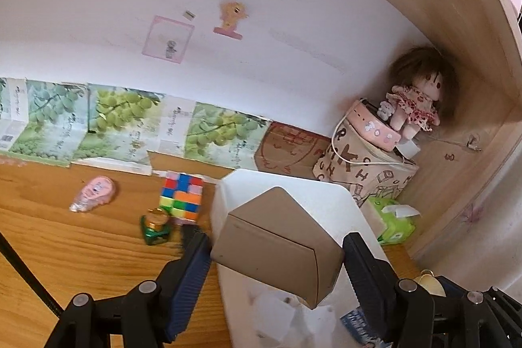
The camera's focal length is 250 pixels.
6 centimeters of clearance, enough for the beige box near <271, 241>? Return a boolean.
true

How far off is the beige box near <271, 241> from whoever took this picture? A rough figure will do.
The z-distance from the camera to the beige box near <271, 241> is 10 centimeters.

